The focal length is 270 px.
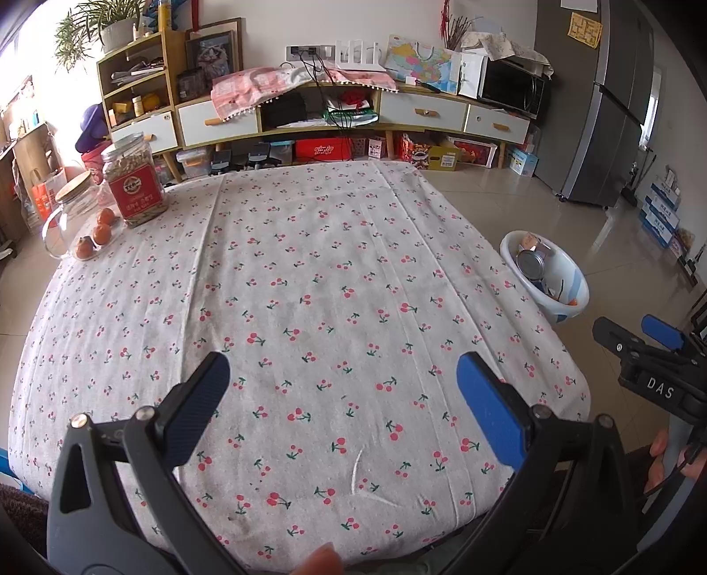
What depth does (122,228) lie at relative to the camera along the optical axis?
0.370 m

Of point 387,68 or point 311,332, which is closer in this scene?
point 311,332

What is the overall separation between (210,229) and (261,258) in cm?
10.8

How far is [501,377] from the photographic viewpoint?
0.714 feet

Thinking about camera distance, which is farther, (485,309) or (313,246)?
(313,246)

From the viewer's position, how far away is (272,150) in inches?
45.91

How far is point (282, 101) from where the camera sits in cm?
105.4

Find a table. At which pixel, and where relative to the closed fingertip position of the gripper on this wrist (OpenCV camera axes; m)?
(336, 274), offset (-0.006, -0.039, 0.180)

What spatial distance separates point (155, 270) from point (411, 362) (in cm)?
33.2

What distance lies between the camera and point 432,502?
145mm

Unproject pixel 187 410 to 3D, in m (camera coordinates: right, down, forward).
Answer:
(-0.050, 0.043, 0.070)

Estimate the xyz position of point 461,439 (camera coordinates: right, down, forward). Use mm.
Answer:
(99, 134, 181)

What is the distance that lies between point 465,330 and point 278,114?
122.8 cm

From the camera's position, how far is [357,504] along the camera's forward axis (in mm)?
148

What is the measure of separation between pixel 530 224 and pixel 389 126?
0.802 metres

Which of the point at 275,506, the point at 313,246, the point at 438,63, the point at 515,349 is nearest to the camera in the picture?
the point at 275,506

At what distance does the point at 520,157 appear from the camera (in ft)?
4.454

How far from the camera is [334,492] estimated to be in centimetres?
15.5
